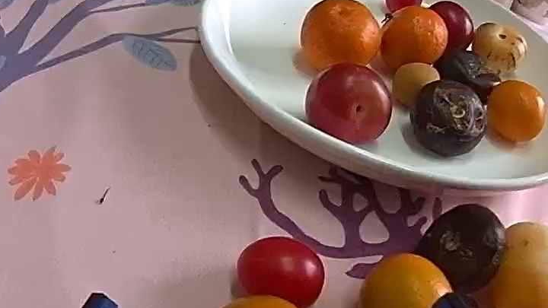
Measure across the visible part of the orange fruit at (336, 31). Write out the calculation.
Actual span: about 4.6 cm
Opposite edges: (300, 36), (380, 27)
Apparent span = sqrt((380 - 300)^2 + (36 - 27)^2) = 81 px
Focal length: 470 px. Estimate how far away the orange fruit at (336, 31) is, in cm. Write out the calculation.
Distance = focal length * actual span / apparent span = 470 * 4.6 / 81 = 26.7 cm
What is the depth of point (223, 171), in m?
0.219
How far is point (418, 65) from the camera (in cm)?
25.2
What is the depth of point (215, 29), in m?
0.249
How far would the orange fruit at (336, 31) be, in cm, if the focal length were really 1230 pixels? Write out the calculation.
Distance = focal length * actual span / apparent span = 1230 * 4.6 / 81 = 69.9 cm
